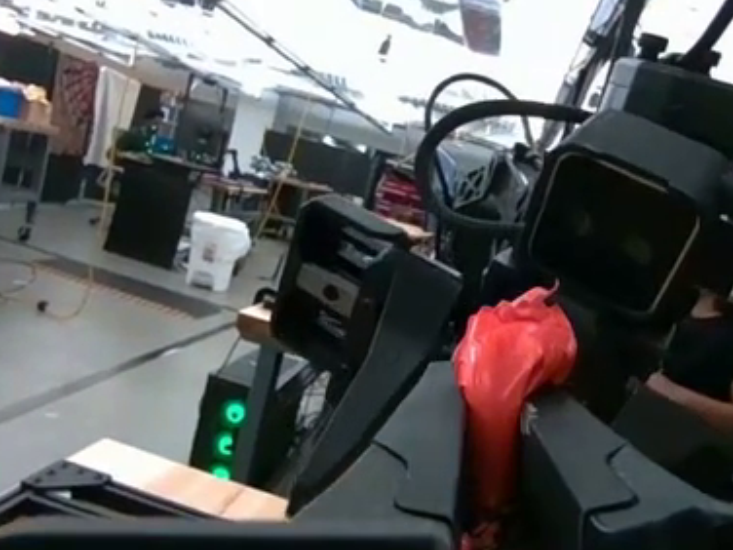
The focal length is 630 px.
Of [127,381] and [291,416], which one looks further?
[127,381]

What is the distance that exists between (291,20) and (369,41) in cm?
68.4

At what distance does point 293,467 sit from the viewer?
2.432m

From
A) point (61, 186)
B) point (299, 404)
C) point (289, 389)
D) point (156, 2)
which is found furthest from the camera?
point (61, 186)

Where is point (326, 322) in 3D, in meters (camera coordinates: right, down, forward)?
(-0.013, 0.017, 0.223)

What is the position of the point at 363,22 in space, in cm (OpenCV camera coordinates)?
(-1.5, -214.2, 542.1)

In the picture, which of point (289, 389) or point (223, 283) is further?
point (223, 283)

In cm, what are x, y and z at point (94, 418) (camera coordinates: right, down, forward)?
(-117.5, 62.5, 283.8)

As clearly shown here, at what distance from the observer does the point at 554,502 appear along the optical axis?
7.5 cm

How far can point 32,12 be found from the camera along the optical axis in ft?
17.350

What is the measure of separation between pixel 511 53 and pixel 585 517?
219.77 inches

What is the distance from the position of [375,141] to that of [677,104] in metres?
5.546

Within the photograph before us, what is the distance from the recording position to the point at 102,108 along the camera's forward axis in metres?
5.775

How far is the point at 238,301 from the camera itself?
213.13 inches

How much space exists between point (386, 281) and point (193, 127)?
580.8cm

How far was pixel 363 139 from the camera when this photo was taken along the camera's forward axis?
5.649m

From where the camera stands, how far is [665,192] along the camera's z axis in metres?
0.163

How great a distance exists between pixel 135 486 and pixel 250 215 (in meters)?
5.215

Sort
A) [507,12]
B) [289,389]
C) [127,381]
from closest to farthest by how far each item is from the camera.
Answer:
[289,389], [127,381], [507,12]

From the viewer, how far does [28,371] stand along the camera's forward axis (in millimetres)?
3129

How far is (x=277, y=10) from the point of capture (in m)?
5.470

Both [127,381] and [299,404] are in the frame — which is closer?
[299,404]
